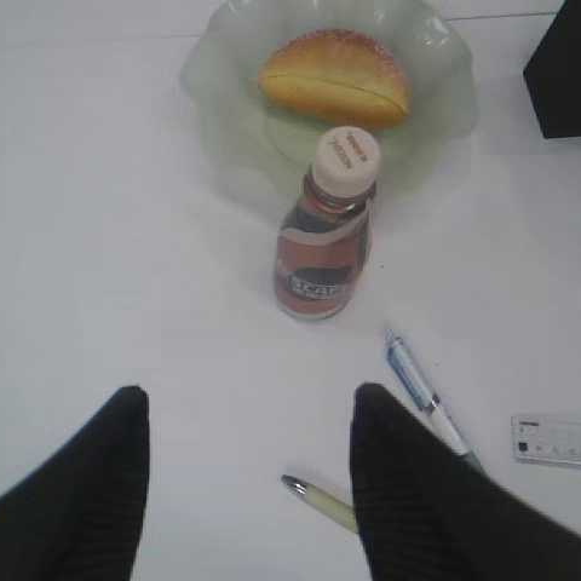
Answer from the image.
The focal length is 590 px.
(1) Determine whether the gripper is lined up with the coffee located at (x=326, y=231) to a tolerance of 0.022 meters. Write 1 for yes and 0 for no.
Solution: 0
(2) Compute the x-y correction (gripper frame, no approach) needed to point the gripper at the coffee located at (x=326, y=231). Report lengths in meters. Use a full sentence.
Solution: The sideways and vertical offset from the gripper's axis to the coffee located at (x=326, y=231) is 0.042 meters right and 0.020 meters down.
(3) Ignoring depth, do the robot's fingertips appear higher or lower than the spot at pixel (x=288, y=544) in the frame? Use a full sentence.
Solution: The robot's fingertips are higher in the frame.
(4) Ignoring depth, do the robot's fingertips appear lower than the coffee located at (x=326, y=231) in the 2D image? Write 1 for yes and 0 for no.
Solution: 1.
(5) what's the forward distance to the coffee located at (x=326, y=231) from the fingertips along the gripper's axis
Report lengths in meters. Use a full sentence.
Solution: The gripper's remaining advance to be level with the coffee located at (x=326, y=231) is 0.198 meters.
